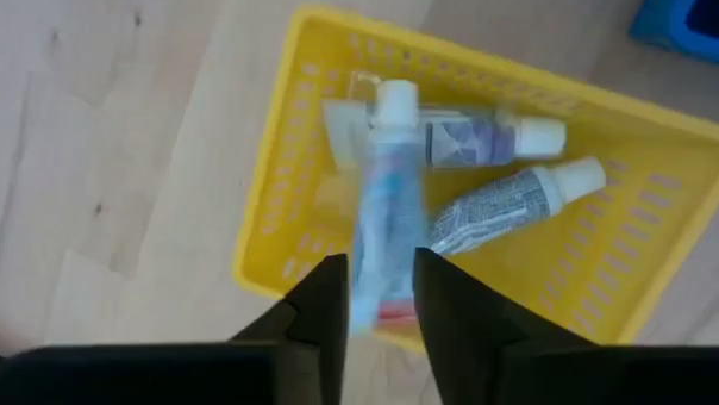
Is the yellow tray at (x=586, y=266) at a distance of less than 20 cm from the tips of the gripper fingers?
Yes

